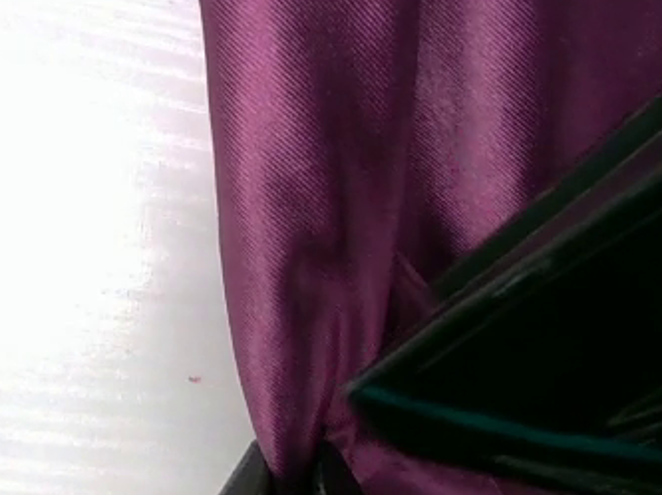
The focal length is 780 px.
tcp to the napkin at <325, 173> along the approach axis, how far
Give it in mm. 22 millimetres
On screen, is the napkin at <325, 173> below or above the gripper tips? above
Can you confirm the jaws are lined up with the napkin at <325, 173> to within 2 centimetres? no
